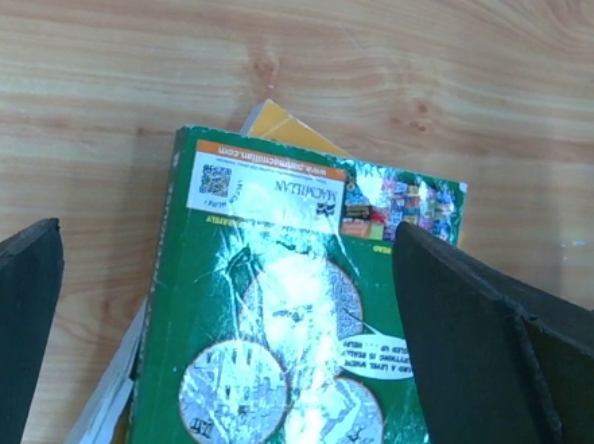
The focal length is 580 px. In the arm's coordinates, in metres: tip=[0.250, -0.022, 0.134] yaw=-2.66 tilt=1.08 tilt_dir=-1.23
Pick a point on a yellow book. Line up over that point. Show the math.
Yellow book: at (276, 121)
Going straight down, the gripper lands at: (172, 244)
Gap right in the image ≈ 0.051 m
Gap up in the image ≈ 0.058 m
Image right, in the arm's axes = (cos(yaw), sin(yaw)) = (cos(-2.66), sin(-2.66)) = (-0.886, -0.463)
Image up, in the arm's axes = (-sin(yaw), cos(yaw)) = (0.463, -0.886)
Move = gap right * image right + gap up * image up = 0.051 * (-0.886, -0.463) + 0.058 * (0.463, -0.886) = (-0.018, -0.075) m
Goal = tip + move = (0.250, -0.022) + (-0.018, -0.075) = (0.232, -0.097) m
Length of the move = sqrt((-0.018)^2 + (-0.075)^2) = 0.077 m
Lined up before the move (within 0.02 m)? 0.077 >= 0.02, so no
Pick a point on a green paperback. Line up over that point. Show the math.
Green paperback: at (284, 335)
Going straight down, the gripper lands at: (172, 244)
Gap right in the image ≈ 0.048 m
Gap up in the image ≈ -0.036 m
Image right, in the arm's axes = (cos(yaw), sin(yaw)) = (cos(-2.66), sin(-2.66)) = (-0.886, -0.463)
Image up, in the arm's axes = (-sin(yaw), cos(yaw)) = (0.463, -0.886)
Move = gap right * image right + gap up * image up = 0.048 * (-0.886, -0.463) + (-0.036) * (0.463, -0.886) = (-0.059, 0.010) m
Goal = tip + move = (0.250, -0.022) + (-0.059, 0.010) = (0.191, -0.012) m
Length of the move = sqrt((-0.059)^2 + 0.010^2) = 0.060 m
Lined up before the move (within 0.02 m)? 0.060 >= 0.02, so no
